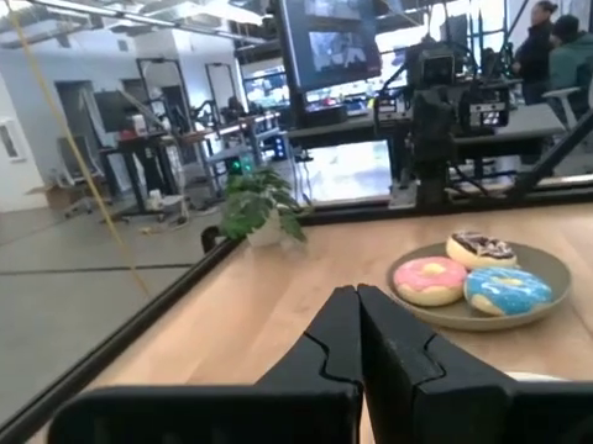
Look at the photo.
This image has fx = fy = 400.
What's nearer the camera in this picture, the pink iced donut at 430,276 or the blue donut at 507,291? Reply in plain English.
Answer: The blue donut is closest.
What does the blue donut at 507,291 measure across? Reply in plain English.
Answer: Something like 81 millimetres.
From where this photo was taken, how far away is the grey plate at 455,316? Reply in plain English.
Answer: Its depth is about 410 millimetres.
How far is the blue donut at 507,291 to the grey plate at 455,316? Reply in plain English.
Answer: Roughly 57 millimetres.
